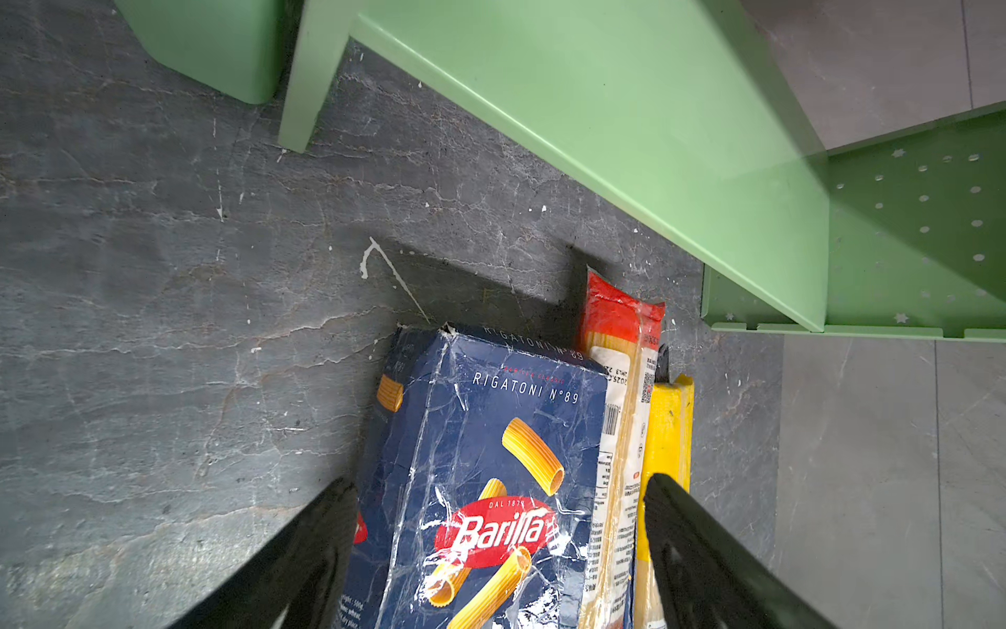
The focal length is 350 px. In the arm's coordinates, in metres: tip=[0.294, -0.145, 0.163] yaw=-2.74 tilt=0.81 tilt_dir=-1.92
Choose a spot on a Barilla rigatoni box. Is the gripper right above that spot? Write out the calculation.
Barilla rigatoni box: at (480, 477)
Spot straight below the gripper: (379, 424)
Gap right in the image ~ 0.054 m
Gap up in the image ~ -0.033 m
Image right, in the arm's axes = (cos(yaw), sin(yaw)) = (cos(-2.74), sin(-2.74)) = (-0.920, -0.391)
Image up, in the arm's axes = (-sin(yaw), cos(yaw)) = (0.391, -0.920)
Move = gap right * image right + gap up * image up = 0.054 * (-0.920, -0.391) + (-0.033) * (0.391, -0.920) = (-0.063, 0.009) m
Target = tip + move = (0.294, -0.145) + (-0.063, 0.009) = (0.231, -0.136) m
Length of the move = sqrt((-0.063)**2 + 0.009**2) = 0.064 m
Lined up (within 0.02 m)? 0.064 >= 0.02, so no
